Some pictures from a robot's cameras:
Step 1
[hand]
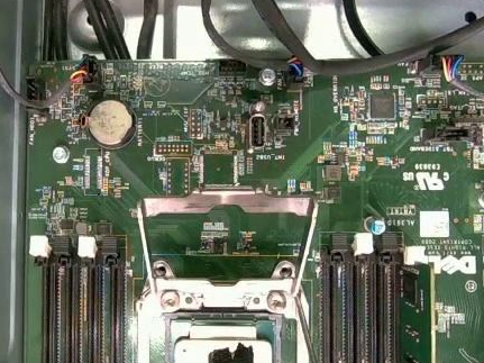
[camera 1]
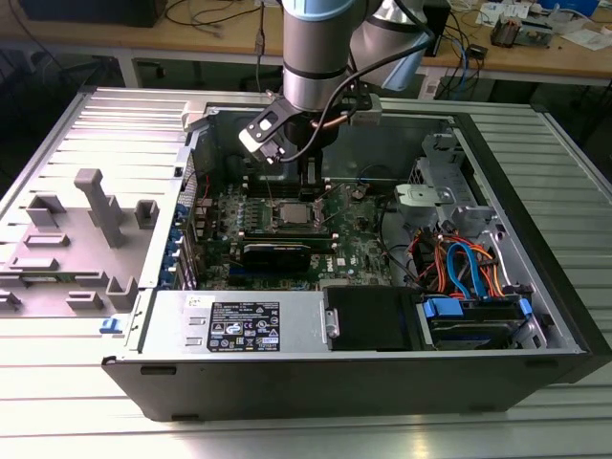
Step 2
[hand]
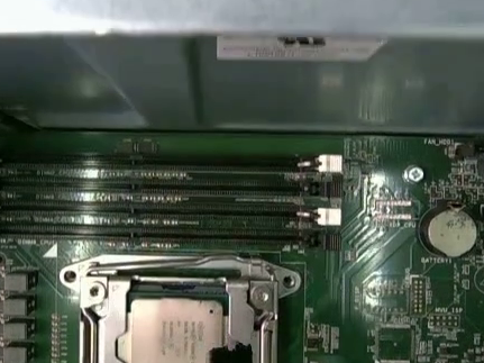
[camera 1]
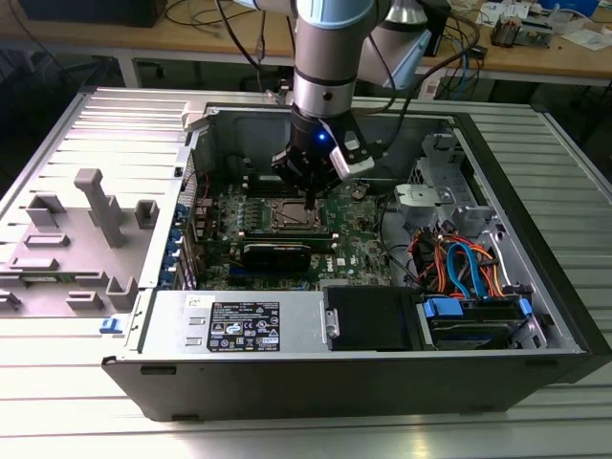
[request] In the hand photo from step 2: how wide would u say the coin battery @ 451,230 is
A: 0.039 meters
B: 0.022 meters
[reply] B: 0.022 meters
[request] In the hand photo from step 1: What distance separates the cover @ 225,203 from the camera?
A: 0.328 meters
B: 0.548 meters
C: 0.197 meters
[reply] C: 0.197 meters
